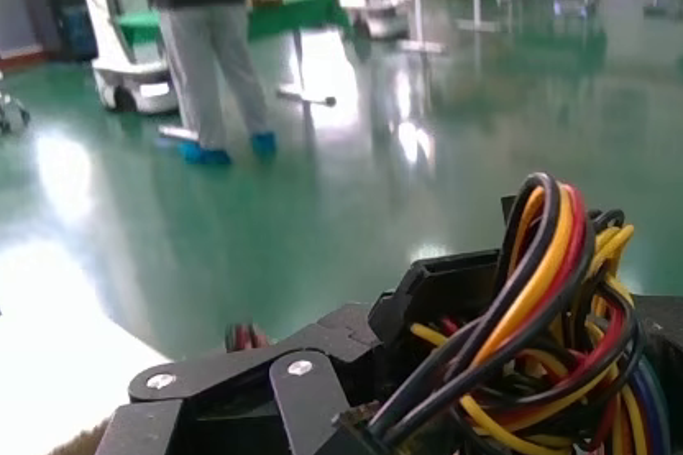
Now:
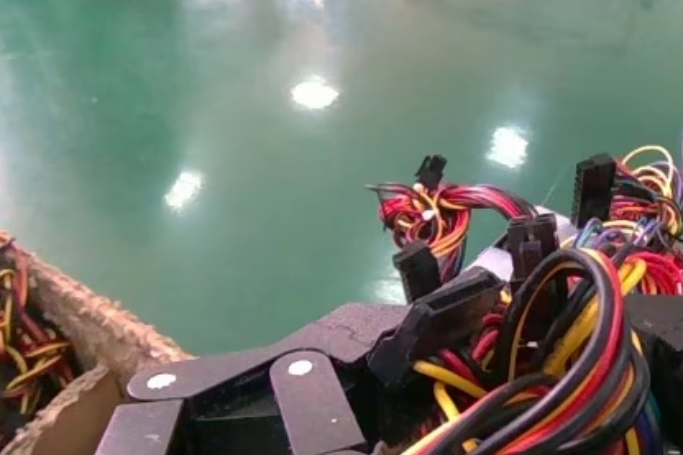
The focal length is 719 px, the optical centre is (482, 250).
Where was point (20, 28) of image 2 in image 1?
[191, 215]
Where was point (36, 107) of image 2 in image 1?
[205, 281]
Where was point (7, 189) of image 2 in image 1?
[182, 353]
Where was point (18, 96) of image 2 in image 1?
[190, 272]
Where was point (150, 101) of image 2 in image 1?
[299, 269]
